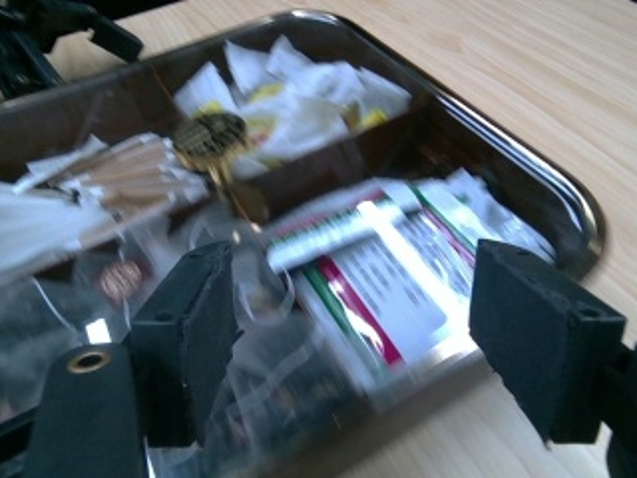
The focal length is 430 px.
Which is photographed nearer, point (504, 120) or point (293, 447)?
point (293, 447)

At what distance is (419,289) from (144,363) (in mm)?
121

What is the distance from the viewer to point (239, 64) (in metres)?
0.281

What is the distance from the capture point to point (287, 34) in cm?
29.9

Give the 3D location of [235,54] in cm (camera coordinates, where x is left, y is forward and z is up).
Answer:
(5.4, 28.3, 12.1)

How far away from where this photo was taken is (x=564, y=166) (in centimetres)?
27.6

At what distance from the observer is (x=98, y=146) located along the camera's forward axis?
0.252 m

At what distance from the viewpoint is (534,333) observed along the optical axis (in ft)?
0.255

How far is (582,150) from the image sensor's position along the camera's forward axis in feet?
0.931

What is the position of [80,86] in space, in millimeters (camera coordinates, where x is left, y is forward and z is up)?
(143, 258, 92)

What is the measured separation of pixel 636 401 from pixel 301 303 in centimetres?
11.6

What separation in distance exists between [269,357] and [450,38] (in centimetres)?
34.3

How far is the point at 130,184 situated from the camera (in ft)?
0.715

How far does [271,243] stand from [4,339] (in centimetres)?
10.5

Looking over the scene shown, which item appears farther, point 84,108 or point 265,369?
point 84,108

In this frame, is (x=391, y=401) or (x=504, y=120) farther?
(x=504, y=120)

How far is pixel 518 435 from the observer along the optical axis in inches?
7.13
